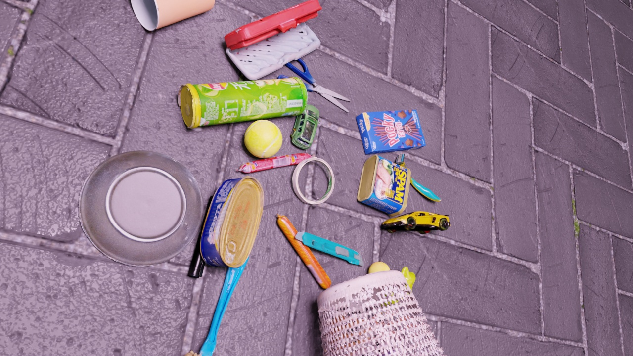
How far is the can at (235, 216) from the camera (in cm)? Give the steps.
Opposite edges: (245, 176), (222, 266)
True size across the line of sight ≈ 14.6 cm
Size in pixels = sqrt((245 - 222)^2 + (266 - 176)^2) = 93 px
Focal length ≈ 450 px
Distance = focal length * true size / size in pixels = 450 * 14.6 / 93 = 70.6 cm
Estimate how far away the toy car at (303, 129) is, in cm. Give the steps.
Opposite edges: (312, 105), (297, 147)
True size across the line of sight ≈ 8.5 cm
Size in pixels = sqrt((312 - 297)^2 + (147 - 105)^2) = 45 px
Distance = focal length * true size / size in pixels = 450 * 8.5 / 45 = 85.0 cm
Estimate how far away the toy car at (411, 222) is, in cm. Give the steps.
Opposite edges: (381, 224), (450, 224)
True size across the line of sight ≈ 14.0 cm
Size in pixels = 450 - 381 = 69 px
Distance = focal length * true size / size in pixels = 450 * 14.0 / 69 = 91.3 cm
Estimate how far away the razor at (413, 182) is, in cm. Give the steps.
Opposite edges: (398, 155), (436, 202)
True size across the line of sight ≈ 12.9 cm
Size in pixels = sqrt((436 - 398)^2 + (202 - 155)^2) = 60 px
Distance = focal length * true size / size in pixels = 450 * 12.9 / 60 = 96.8 cm
